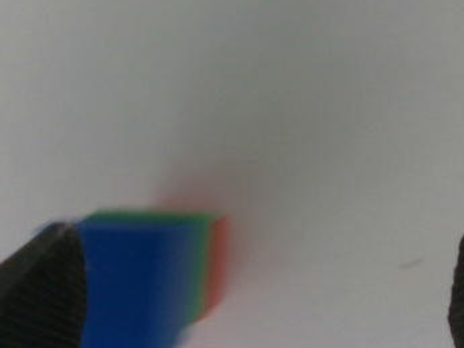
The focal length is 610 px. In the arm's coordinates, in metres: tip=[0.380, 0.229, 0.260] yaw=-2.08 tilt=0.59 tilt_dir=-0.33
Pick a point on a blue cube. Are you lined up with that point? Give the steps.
Blue cube: at (131, 273)
Going straight down, the gripper lands at: (296, 257)
Gap right in the image ≈ -0.061 m
Gap up in the image ≈ -0.004 m
Image right, in the arm's axes = (cos(yaw), sin(yaw)) = (cos(-2.08), sin(-2.08)) = (-0.487, -0.873)
Image up, in the arm's axes = (-sin(yaw), cos(yaw)) = (0.873, -0.487)
Move = gap right · image right + gap up · image up = -0.061 · (-0.487, -0.873) + (-0.004) · (0.873, -0.487) = (0.026, 0.055) m
New position = tip + move = (0.380, 0.229) + (0.026, 0.055) = (0.406, 0.284) m
Distance to move = √(0.026² + 0.055²) = 0.061 m
Lined up (within 0.02 m)? 0.061 ≥ 0.02, so no
